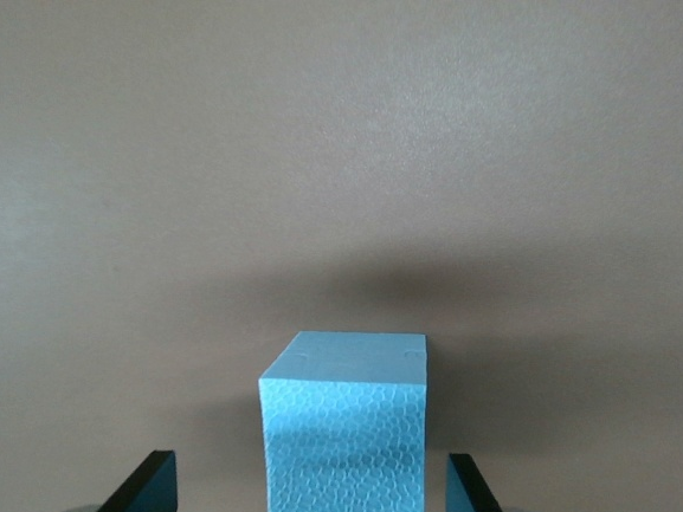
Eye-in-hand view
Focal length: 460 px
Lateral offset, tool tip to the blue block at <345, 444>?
Right: 11 millimetres.
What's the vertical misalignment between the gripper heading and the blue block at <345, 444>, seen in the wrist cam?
Up: 8 millimetres.
